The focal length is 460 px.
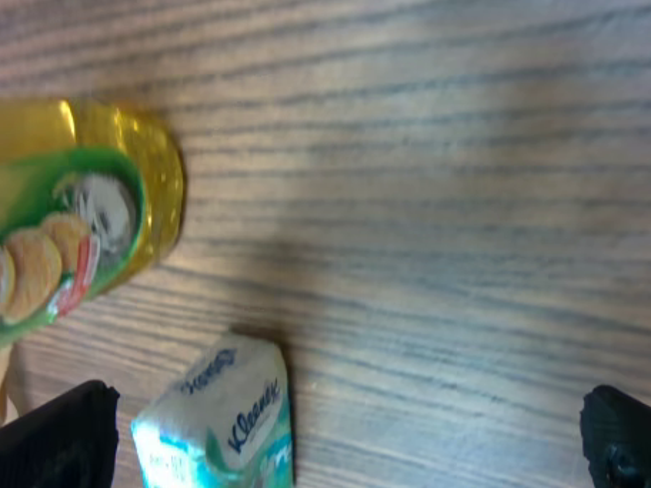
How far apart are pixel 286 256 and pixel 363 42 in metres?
0.07

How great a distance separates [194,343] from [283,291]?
0.156 feet

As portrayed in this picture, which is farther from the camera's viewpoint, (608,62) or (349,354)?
(349,354)

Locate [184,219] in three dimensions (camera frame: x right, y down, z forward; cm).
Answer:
(-4.8, -0.9, 16.4)

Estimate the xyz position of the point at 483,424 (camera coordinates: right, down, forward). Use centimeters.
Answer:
(5.3, 6.0, 15.2)

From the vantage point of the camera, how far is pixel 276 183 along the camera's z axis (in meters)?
0.15

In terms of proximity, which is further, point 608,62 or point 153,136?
point 153,136

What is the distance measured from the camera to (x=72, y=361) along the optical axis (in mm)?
213

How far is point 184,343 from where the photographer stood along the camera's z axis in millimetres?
185

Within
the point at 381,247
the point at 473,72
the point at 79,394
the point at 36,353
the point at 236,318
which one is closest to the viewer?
the point at 79,394

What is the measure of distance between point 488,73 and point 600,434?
0.09m

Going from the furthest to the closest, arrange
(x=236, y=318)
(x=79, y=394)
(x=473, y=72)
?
(x=236, y=318) → (x=473, y=72) → (x=79, y=394)

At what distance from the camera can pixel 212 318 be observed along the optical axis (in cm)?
17.6

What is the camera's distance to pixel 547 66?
0.361 feet

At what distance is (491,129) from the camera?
4.71 inches

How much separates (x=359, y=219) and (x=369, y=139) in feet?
0.08

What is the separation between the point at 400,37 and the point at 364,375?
0.11 meters

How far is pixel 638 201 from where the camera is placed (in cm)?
11.3

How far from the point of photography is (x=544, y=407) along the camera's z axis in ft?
0.46

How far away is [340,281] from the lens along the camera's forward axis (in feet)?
0.50

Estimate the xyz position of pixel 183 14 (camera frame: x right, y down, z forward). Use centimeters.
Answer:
(-4.2, -6.8, 13.9)

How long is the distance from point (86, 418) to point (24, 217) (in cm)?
4.8
